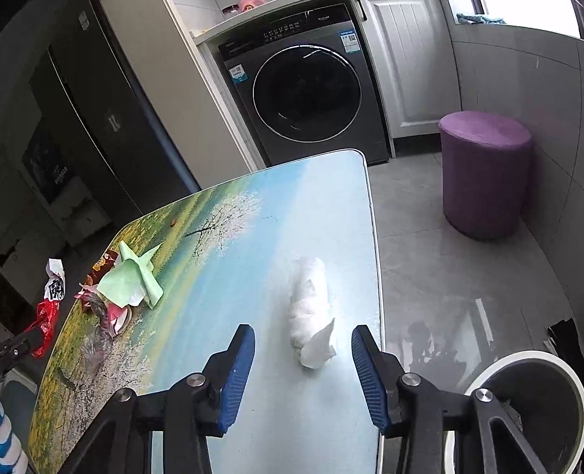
**depth of pixel (320, 150)
(a) 119 cm (b) 61 cm (c) 31 cm**
(a)

**depth of pixel (293, 149)
(a) 63 cm (b) 121 cm (c) 230 cm**
(b)

**depth of pixel (321, 396)
(a) 8 cm (b) 13 cm**
(b)

**depth of pixel (153, 200)
(a) 87 cm (b) 147 cm**
(b)

**depth of pixel (252, 245)
(a) 58 cm (b) 12 cm (c) 27 cm (d) 6 cm**
(c)

**depth of pixel (378, 338)
(a) 29 cm (b) 15 cm (c) 7 cm (d) 56 cm**
(b)

